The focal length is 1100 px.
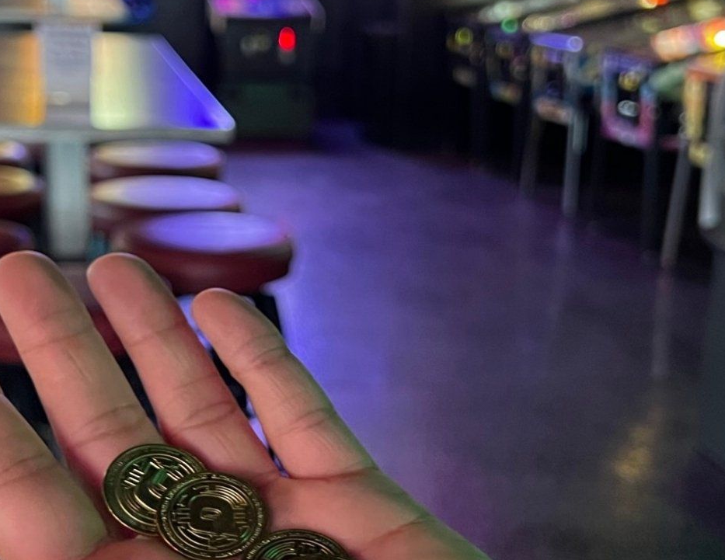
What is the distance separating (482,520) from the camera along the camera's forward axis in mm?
2727

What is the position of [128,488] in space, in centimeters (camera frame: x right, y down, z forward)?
(-22, 20, 104)

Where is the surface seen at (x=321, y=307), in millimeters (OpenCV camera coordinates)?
(-161, 104, 4268)

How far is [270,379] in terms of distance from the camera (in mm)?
1149

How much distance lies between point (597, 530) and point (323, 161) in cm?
463

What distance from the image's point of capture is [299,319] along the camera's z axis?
13.5ft

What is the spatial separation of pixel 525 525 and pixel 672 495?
453 mm

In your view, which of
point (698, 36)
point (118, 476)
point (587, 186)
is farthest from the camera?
point (587, 186)

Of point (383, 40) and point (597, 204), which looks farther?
point (383, 40)

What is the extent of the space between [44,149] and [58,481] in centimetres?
267

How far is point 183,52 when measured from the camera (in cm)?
818

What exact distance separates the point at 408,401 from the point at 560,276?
1577 mm

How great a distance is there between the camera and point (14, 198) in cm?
278

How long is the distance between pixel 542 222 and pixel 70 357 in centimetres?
479

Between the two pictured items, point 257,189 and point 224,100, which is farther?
point 224,100

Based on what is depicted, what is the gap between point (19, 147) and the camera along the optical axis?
11.6 ft

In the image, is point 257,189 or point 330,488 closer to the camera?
point 330,488

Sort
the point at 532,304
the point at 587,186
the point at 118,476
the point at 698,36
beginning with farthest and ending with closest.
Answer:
the point at 587,186, the point at 698,36, the point at 532,304, the point at 118,476

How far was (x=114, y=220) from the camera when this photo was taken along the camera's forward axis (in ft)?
8.67

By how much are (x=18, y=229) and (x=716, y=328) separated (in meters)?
1.84

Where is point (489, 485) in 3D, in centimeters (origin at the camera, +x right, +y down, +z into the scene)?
(33, 53, 292)

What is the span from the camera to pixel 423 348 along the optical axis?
390 centimetres

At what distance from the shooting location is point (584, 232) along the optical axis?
556 cm
